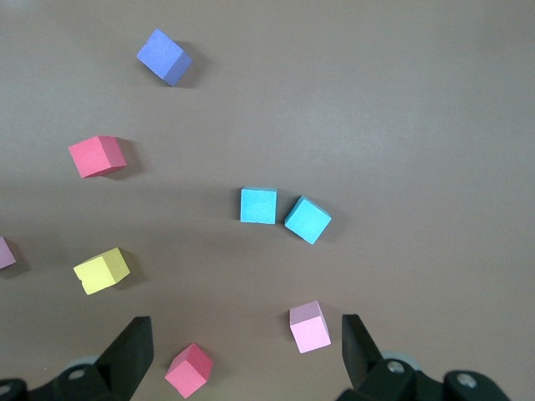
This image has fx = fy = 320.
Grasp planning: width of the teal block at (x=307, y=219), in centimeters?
Around 6.5 cm.

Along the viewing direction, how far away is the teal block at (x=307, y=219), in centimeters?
Around 56.7 cm.

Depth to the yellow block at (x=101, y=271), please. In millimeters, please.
Around 591 mm.

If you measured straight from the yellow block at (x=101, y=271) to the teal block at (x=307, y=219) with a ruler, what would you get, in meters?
Around 0.388 m.

